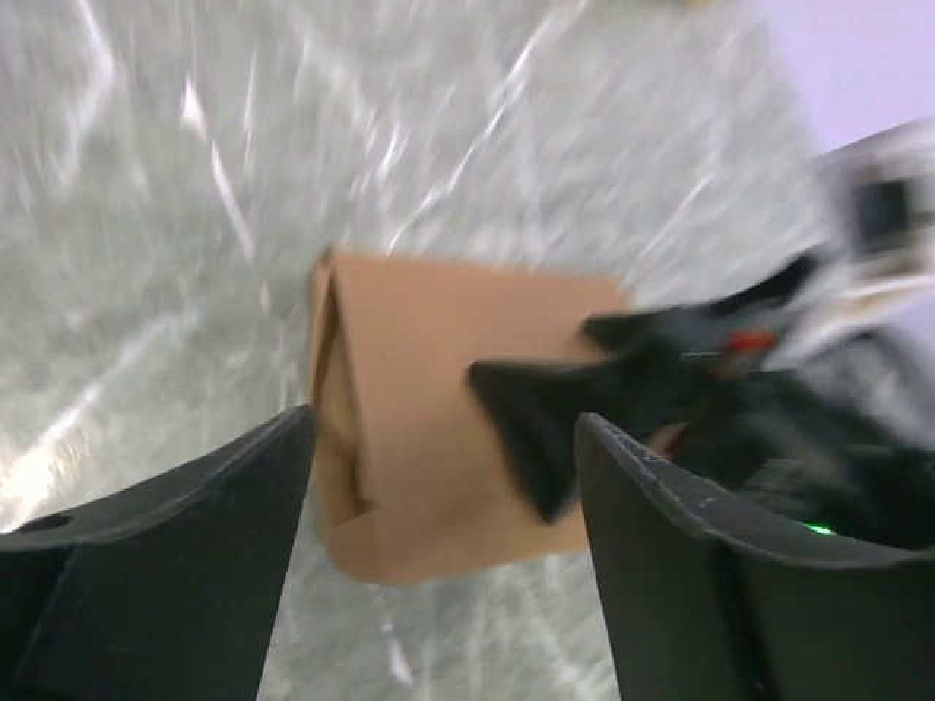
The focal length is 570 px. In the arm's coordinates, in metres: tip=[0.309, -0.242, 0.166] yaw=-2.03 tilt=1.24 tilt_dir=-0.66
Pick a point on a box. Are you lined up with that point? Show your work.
Box: at (417, 497)
Spot straight below the gripper: (298, 472)
Error right in the picture: about 0.030 m
Error up in the picture: about -0.014 m
Picture right, in the arm's axes = (cos(yaw), sin(yaw)) = (cos(-2.03), sin(-2.03)) = (-0.443, -0.896)
Picture up, in the arm's axes = (-sin(yaw), cos(yaw)) = (0.896, -0.443)
Move = error right * picture right + error up * picture up = 0.030 * (-0.443, -0.896) + (-0.014) * (0.896, -0.443) = (-0.026, -0.021) m
Goal = tip + move = (0.309, -0.242) + (-0.026, -0.021) = (0.283, -0.263) m
Distance to move = sqrt((-0.026)^2 + (-0.021)^2) = 0.033 m
Lined up (within 0.02 m)? 0.033 >= 0.02, so no
